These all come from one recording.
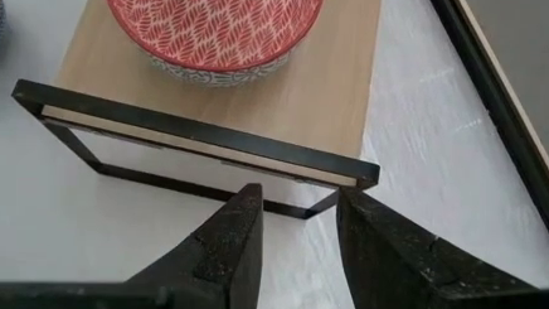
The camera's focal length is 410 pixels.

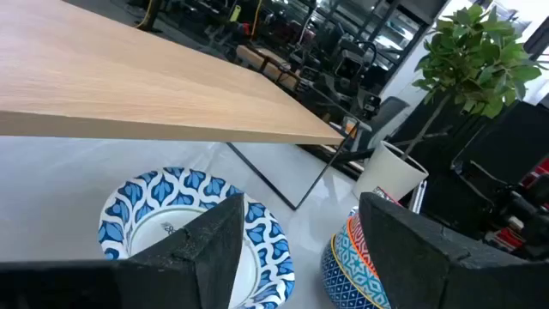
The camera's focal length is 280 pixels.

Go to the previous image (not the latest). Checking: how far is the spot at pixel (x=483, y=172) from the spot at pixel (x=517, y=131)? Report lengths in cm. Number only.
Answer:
6.1
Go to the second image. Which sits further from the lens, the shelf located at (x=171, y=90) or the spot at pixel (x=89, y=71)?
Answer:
shelf located at (x=171, y=90)
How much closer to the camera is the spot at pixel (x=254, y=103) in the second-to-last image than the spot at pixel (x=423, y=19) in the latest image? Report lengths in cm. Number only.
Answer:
378.0
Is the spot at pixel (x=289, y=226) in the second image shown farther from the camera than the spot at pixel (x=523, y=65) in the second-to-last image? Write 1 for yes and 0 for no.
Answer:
0
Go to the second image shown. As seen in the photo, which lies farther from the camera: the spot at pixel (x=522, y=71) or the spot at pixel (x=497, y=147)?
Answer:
spot at pixel (x=497, y=147)
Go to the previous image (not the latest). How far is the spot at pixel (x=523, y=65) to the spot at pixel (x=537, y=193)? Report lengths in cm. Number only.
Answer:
140.4
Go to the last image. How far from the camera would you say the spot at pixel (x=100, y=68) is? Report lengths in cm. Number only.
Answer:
17.4
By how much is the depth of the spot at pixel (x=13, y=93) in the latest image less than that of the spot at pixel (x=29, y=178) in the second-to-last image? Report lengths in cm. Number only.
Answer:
26.5
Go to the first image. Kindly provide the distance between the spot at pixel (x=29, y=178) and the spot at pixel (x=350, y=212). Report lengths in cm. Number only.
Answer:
37.7
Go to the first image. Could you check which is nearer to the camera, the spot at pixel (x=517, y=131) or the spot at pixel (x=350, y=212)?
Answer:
spot at pixel (x=350, y=212)
